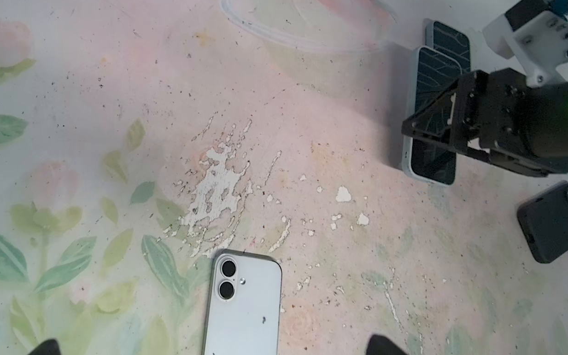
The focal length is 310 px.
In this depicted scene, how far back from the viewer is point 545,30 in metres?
0.32

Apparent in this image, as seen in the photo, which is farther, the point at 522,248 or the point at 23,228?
the point at 522,248

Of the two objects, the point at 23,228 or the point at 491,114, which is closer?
the point at 23,228

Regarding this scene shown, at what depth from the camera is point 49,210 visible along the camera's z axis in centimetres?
22.8

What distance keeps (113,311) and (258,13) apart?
34.5cm

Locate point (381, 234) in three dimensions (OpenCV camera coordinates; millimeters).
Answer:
(106, 62, 400)

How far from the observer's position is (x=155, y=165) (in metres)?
0.28

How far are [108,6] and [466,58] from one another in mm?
505

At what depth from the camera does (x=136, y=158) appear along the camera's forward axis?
0.27 meters

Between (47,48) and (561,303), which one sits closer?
(47,48)

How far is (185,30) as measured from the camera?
326 mm

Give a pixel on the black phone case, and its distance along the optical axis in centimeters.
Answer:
[554, 223], 54.7 centimeters

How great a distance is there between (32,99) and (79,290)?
166 millimetres

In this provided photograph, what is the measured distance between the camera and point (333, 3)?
44.4 cm

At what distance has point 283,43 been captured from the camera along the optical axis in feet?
1.27

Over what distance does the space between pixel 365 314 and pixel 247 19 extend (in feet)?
1.11

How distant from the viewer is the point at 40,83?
24.1cm

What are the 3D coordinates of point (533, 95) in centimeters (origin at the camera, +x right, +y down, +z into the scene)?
(18.9, -6.2, 29.8)
